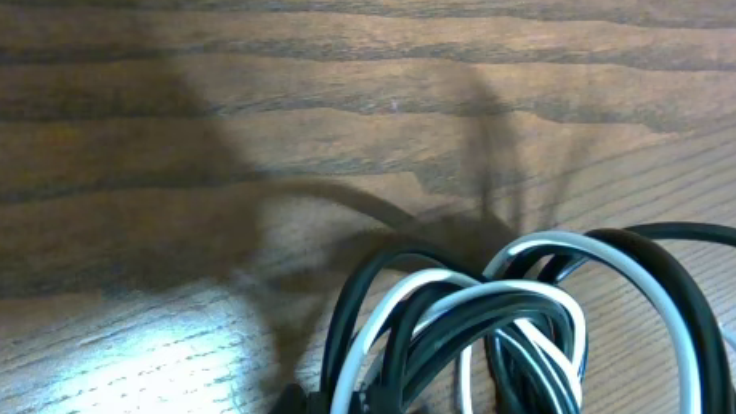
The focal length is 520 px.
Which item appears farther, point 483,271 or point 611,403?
point 611,403

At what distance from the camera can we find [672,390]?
219 mm

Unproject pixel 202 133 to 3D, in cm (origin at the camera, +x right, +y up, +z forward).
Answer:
(-3.5, 1.5, 10.8)

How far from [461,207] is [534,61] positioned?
47 millimetres

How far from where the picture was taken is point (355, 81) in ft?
0.408

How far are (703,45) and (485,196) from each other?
10.7cm

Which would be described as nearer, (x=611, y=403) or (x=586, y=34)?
(x=586, y=34)

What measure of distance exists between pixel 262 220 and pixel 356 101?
3.6 centimetres

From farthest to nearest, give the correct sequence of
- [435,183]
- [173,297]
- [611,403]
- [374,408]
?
[611,403]
[435,183]
[173,297]
[374,408]

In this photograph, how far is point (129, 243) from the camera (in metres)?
0.104

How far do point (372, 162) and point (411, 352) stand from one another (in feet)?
0.152

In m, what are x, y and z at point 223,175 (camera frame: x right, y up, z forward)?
(-0.031, 0.007, 0.112)

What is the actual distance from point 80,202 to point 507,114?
0.362ft

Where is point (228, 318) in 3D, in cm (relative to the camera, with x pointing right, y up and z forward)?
(-3.2, -2.6, 11.6)

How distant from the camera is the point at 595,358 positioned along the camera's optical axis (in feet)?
0.616

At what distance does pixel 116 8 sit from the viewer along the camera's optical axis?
0.319 ft

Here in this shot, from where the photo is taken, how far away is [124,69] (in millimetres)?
99

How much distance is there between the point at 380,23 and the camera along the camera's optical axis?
0.412 ft

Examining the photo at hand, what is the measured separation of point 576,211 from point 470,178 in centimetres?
4.6

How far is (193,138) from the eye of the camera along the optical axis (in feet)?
0.352

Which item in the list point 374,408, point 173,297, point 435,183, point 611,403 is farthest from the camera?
point 611,403

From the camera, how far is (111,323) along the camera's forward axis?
10.4 centimetres

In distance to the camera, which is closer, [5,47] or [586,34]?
[5,47]
